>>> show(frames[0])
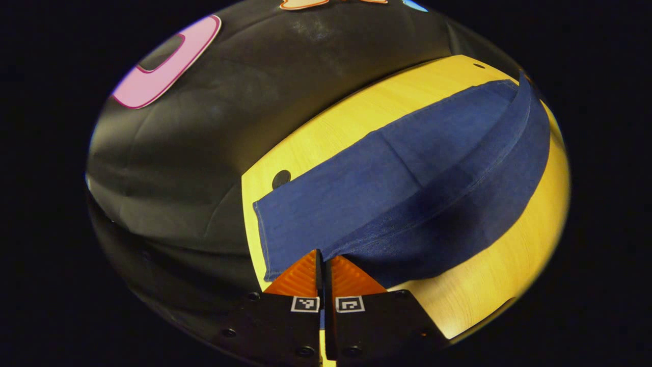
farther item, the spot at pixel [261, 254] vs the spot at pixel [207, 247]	The spot at pixel [207, 247].
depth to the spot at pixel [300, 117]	41.8 cm.
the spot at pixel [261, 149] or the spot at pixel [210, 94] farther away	The spot at pixel [261, 149].
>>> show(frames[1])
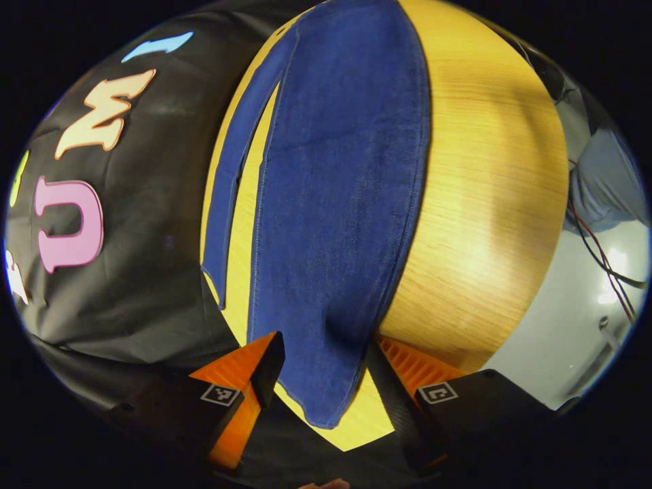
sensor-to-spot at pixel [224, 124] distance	56.1 cm.
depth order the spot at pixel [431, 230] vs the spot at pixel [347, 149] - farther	The spot at pixel [347, 149].
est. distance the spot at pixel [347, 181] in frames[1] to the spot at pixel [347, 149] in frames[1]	3.0 cm.
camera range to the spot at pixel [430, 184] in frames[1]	11.0 cm.
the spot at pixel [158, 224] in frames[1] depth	54.8 cm.
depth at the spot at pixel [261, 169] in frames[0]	45.9 cm.
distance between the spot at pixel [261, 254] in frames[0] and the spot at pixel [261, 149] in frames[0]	33.3 cm.
